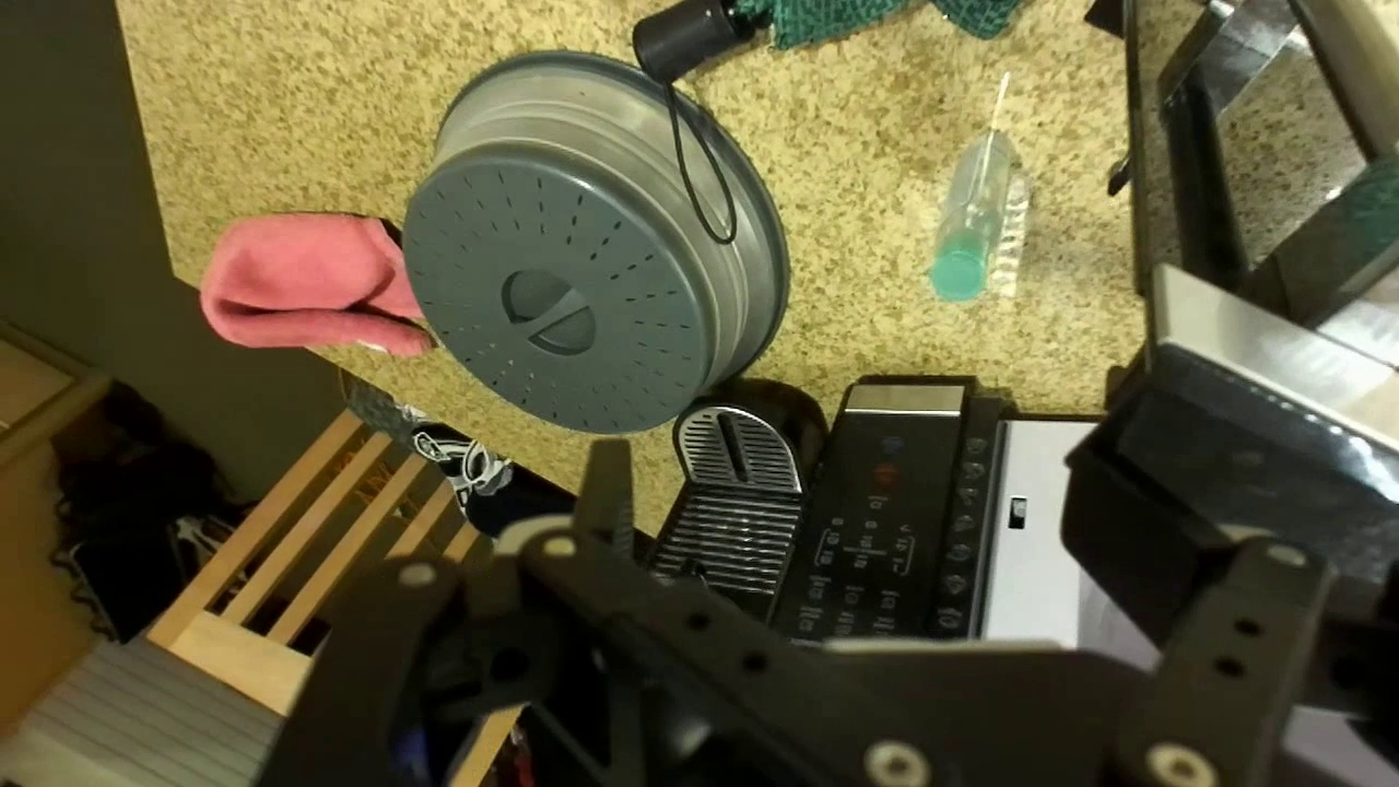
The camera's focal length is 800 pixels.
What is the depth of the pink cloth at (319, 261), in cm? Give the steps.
Actual span ≈ 10.9 cm
Edge pixels: (314, 344), (322, 214)
Span in pixels = √((322 - 314)² + (344 - 214)²) = 130 px
Distance = focal length · actual span / span in pixels = 800 · 10.9 / 130 = 67.1 cm
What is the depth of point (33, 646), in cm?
340.1
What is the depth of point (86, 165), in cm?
220.7
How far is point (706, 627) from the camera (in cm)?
9.1
